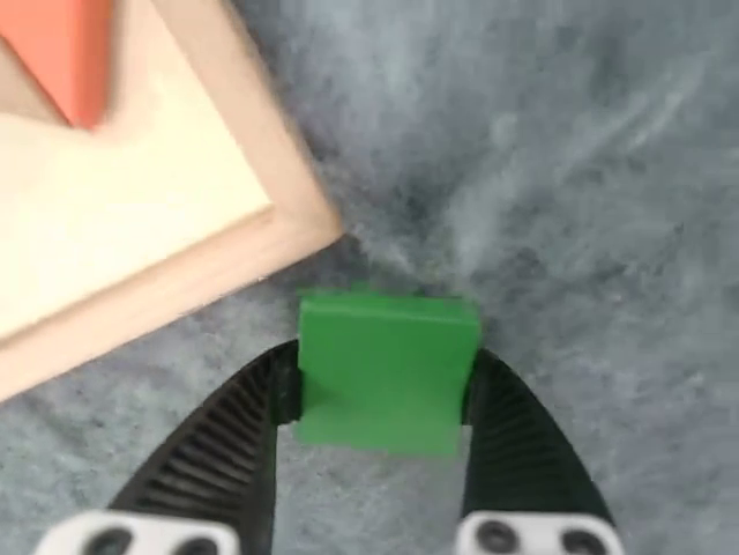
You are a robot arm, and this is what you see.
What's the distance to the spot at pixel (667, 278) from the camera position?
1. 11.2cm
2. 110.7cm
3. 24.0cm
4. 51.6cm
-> 1
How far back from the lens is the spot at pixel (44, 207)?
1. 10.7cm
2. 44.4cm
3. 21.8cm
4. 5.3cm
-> 1
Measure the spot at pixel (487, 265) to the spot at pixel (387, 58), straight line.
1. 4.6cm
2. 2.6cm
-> 1
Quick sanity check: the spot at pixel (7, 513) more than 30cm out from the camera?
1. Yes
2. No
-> 2
